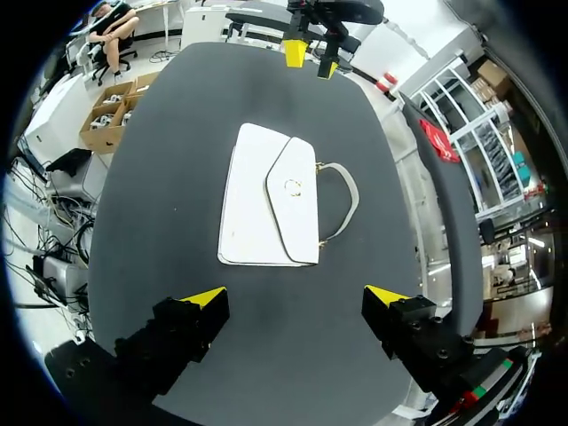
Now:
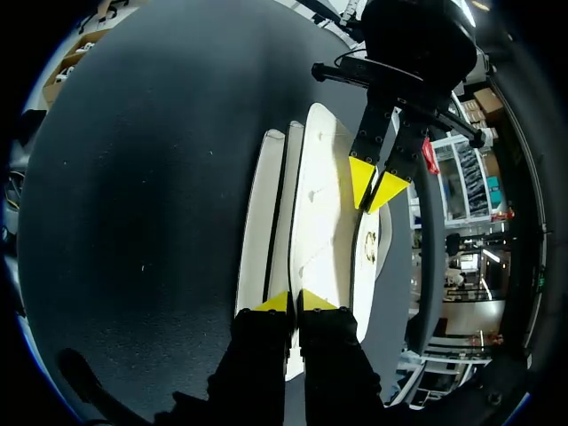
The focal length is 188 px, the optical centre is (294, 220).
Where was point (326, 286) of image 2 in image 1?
[257, 207]
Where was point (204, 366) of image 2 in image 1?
[196, 269]
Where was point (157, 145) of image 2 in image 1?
[184, 158]
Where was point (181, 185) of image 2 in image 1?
[196, 174]
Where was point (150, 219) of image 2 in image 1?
[181, 188]
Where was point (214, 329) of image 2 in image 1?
[206, 244]
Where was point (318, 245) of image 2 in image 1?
[250, 185]
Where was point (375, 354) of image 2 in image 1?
hidden
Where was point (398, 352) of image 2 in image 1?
hidden
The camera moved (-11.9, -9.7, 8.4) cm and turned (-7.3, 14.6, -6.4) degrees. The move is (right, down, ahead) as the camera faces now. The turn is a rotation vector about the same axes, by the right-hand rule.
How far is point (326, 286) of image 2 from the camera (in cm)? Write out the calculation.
Match in image 1: (257, 207)
Lens distortion: small
Without the rotation = (257, 207) rotated by (7.3, -14.6, 6.4) degrees = (205, 173)
Shift in x = 205 - 326 = -121 px
Pixels from centre = 205 - 294 = -89 px
Depth = (focal length · move right - pixels from centre · move ahead) / shift = (188 · (-11.9) - (-89) · 8.4) / (-121) = (-2237.2 - (-747.6)) / (-121) = -1489.6 / (-121) = 12.3 cm
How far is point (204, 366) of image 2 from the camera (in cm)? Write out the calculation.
Match in image 1: (196, 269)
Lens distortion: too large to triangulate
Estimated depth ≈ 10.5 cm
